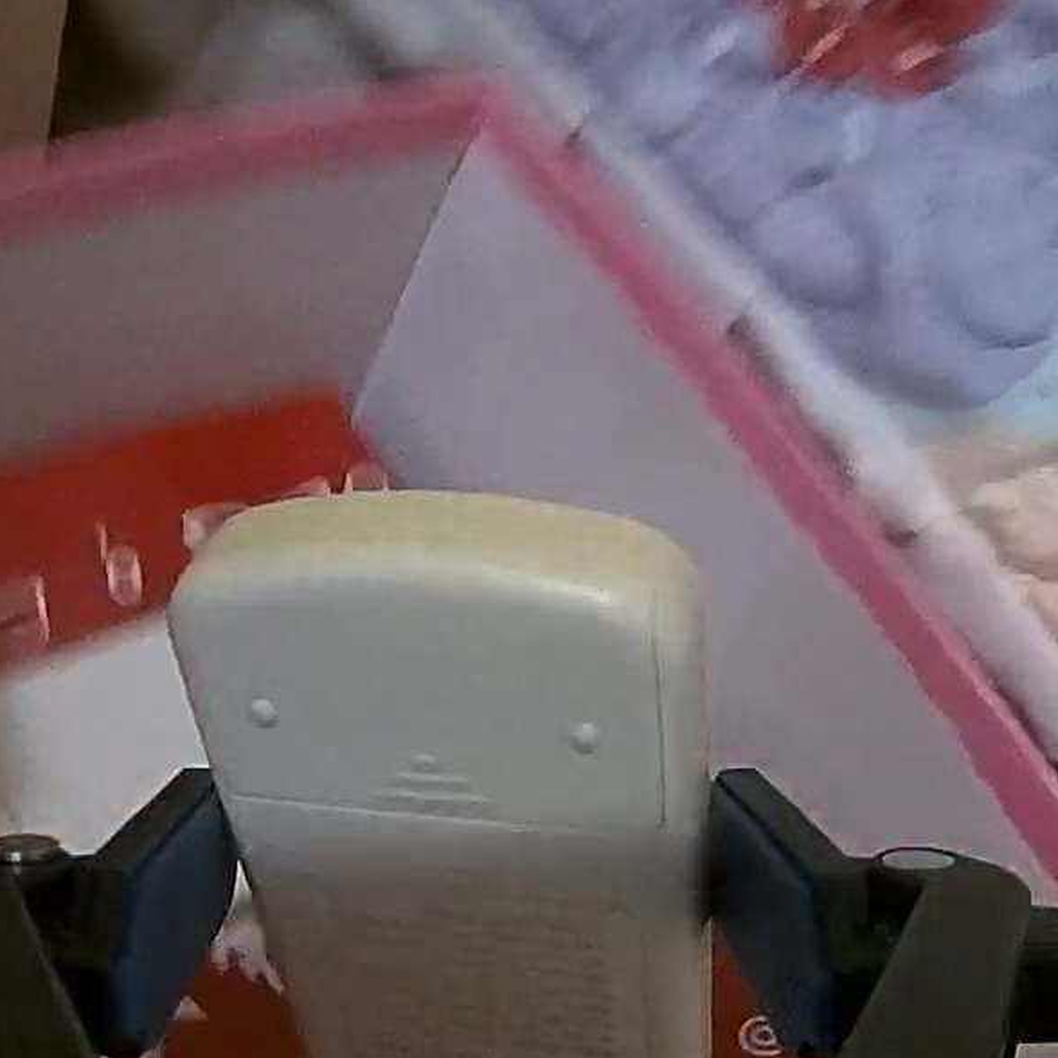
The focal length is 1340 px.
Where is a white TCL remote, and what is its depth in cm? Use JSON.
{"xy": [447, 699], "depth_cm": 11.4}
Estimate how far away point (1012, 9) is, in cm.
20.2
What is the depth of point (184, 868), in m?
0.114
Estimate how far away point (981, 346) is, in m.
0.220
